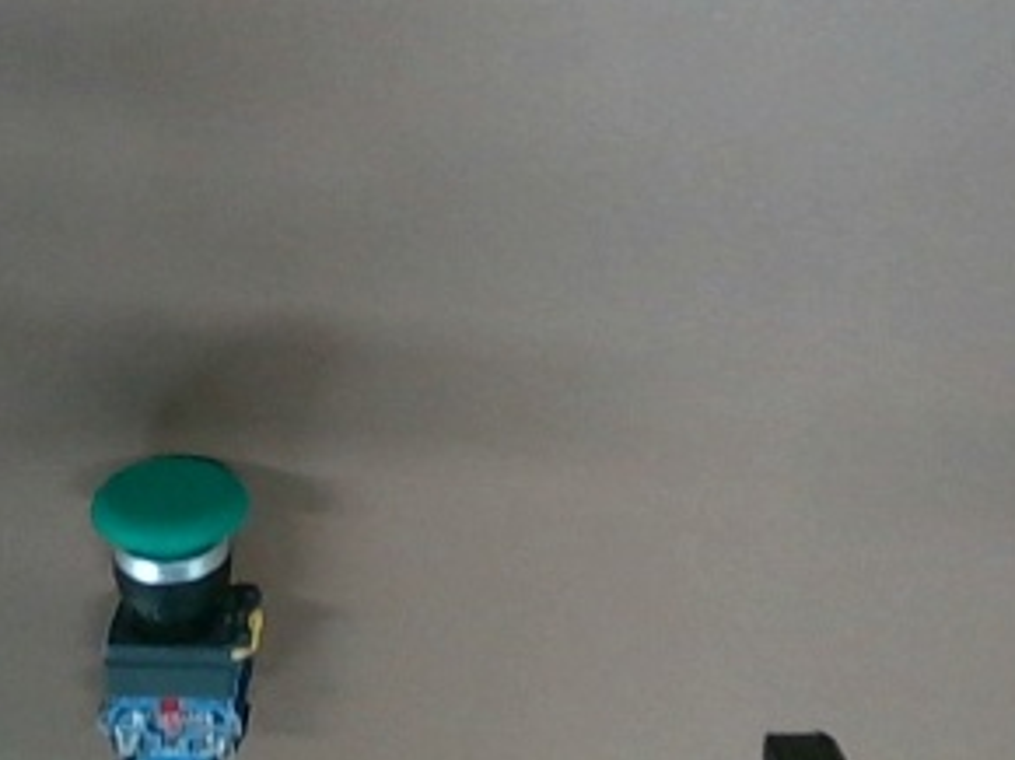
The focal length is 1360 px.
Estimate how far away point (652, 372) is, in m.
0.341
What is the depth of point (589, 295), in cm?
33.5
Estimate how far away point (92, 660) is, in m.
0.373
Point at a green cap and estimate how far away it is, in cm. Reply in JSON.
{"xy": [169, 506], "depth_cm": 33.1}
